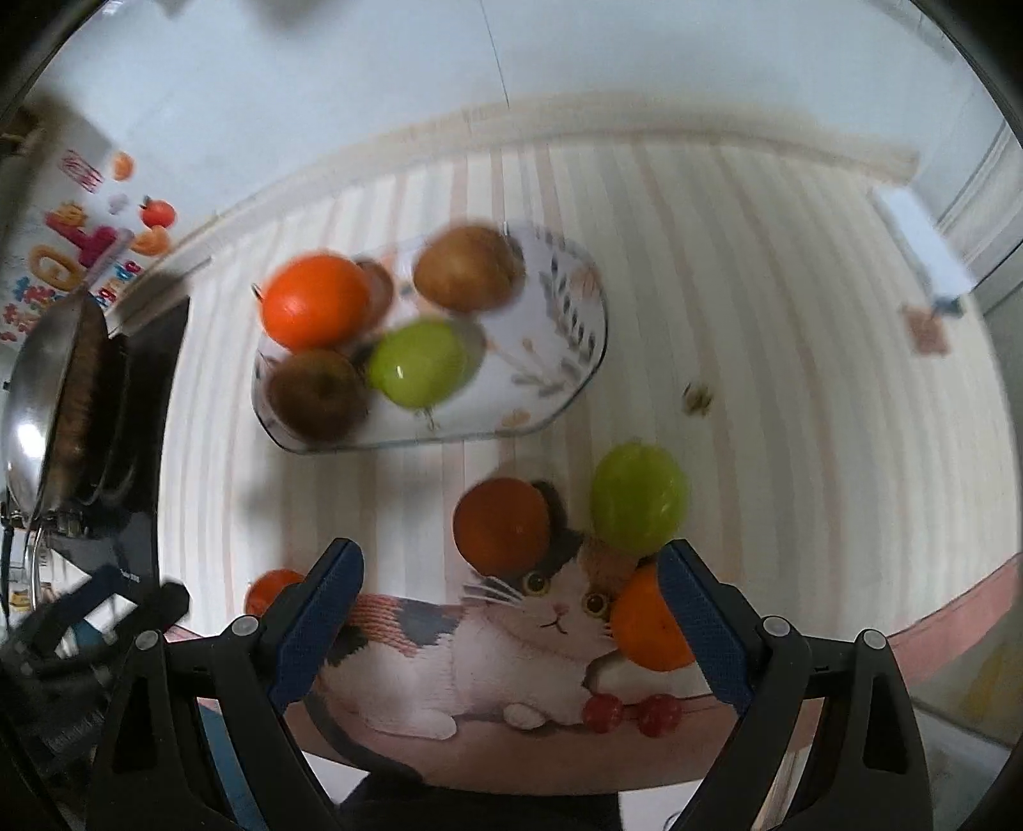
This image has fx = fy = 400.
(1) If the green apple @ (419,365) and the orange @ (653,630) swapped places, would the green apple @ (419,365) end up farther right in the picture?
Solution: yes
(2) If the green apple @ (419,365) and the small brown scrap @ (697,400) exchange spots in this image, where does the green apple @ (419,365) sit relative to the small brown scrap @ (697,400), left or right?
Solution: right
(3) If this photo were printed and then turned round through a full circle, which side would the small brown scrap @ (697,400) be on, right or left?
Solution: right
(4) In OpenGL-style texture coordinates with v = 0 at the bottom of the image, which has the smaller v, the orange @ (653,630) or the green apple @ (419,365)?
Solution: the orange
